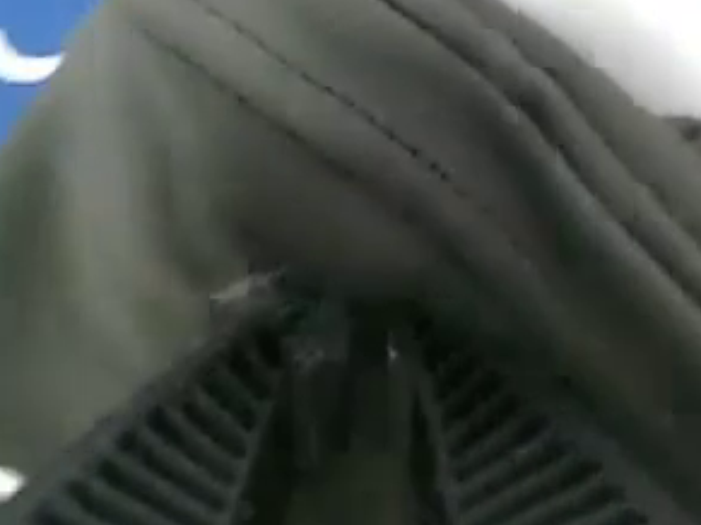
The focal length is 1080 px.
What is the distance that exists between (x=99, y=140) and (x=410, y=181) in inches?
1.46

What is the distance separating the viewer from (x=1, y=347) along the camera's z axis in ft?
0.424

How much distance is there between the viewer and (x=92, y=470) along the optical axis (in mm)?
100

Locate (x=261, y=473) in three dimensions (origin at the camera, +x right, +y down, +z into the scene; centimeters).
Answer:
(-0.8, 2.0, 10.8)

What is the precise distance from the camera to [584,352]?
12.8 cm

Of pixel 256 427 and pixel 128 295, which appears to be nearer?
pixel 256 427

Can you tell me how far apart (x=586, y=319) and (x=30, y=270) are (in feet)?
0.214

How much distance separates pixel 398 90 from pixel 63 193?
0.136ft

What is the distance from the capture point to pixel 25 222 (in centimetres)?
13.0

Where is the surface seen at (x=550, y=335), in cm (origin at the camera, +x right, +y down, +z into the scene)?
(2.3, 0.9, 12.8)

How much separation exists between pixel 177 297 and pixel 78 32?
3.5 centimetres

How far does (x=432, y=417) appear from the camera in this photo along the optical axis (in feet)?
0.357

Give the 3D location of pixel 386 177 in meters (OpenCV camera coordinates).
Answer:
(0.004, -0.010, 0.126)

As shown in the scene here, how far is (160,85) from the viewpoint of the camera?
0.129 metres

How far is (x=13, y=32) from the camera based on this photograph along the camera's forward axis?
13.8 centimetres

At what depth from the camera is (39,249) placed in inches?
5.13

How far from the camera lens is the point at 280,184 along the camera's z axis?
128mm

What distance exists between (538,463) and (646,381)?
0.101 ft
